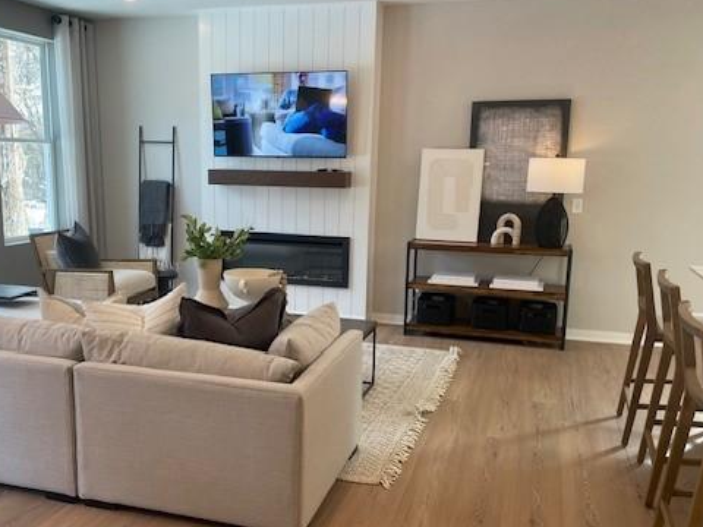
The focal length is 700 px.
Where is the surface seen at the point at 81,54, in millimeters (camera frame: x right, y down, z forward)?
(-2486, -1918, 6361)

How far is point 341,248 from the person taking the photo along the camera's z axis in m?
5.93

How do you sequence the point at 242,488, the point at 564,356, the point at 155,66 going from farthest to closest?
the point at 155,66 → the point at 564,356 → the point at 242,488

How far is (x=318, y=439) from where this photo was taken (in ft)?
8.53

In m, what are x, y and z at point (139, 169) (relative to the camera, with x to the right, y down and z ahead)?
(-2.04, -0.91, 6.66)

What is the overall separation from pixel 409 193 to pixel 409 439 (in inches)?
114

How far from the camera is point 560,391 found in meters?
4.41

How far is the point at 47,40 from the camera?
6189mm

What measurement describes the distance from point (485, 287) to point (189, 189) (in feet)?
9.63

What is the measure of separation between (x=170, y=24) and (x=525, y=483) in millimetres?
5179

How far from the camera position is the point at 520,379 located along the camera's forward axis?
4609mm

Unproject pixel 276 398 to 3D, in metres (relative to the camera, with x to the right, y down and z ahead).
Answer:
(-0.26, 0.47, 2.41)

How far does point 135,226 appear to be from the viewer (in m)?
6.74

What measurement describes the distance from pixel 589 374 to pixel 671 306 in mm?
2202

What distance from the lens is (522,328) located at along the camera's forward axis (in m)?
5.46

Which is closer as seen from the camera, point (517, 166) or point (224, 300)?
point (224, 300)

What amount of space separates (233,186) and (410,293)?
1832 mm

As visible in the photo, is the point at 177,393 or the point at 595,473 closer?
the point at 177,393

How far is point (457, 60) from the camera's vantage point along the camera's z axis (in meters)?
5.73

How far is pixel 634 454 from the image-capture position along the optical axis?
3.48m

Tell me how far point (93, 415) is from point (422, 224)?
3.67 metres

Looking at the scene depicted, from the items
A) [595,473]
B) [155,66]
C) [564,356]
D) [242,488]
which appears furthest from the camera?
[155,66]

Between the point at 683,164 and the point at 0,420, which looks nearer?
the point at 0,420
